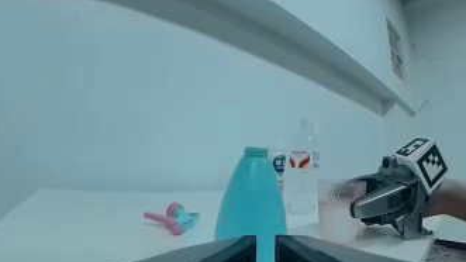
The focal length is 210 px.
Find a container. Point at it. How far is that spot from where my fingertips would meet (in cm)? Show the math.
Where the fingertips would meet: pixel (280, 230), depth ~ 11.0 cm
Container: pixel (252, 192), depth ~ 20.9 cm
Ahead = object depth - fingertip depth = 20.9 - 11.0 = 9.9 cm
Right of the fingertips ~ -2.2 cm
Down from the fingertips ~ 0.6 cm
Straight-line distance = sqrt(ahead**2 + right**2 + down**2) = sqrt(9.9**2 + (-2.2)**2 + 0.6**2) = 10.2 cm
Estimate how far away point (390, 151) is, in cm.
172.3
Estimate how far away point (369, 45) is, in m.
1.292
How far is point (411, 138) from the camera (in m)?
2.028
